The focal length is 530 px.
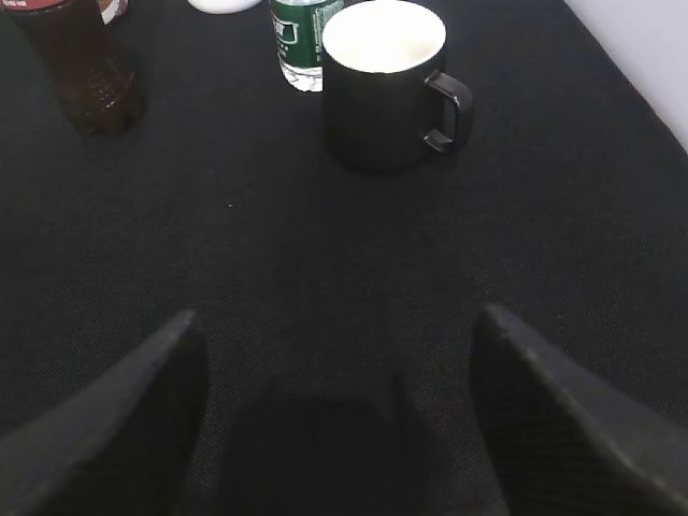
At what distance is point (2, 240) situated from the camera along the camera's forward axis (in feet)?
1.077

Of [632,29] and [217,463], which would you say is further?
[632,29]

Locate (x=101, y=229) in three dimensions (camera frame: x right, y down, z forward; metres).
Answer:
(-0.151, -0.006, 0.328)

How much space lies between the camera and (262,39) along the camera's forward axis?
1.418 feet

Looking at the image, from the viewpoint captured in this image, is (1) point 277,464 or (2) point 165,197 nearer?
(1) point 277,464

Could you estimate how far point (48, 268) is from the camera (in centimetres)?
31.3

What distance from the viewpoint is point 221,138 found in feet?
1.207

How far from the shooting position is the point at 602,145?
33.8 centimetres

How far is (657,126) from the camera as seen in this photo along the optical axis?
0.344 meters

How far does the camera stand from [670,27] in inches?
14.19

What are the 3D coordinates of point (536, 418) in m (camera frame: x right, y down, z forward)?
(0.031, 0.029, 0.086)

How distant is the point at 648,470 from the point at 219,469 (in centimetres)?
21.4

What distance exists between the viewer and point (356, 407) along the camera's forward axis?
9.91 inches

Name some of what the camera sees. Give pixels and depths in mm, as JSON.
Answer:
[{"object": "black mug", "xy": [387, 85], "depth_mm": 291}]

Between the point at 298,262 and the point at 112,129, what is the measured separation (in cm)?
18.1

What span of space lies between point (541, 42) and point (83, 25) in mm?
317

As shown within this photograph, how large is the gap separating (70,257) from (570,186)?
30.3 centimetres
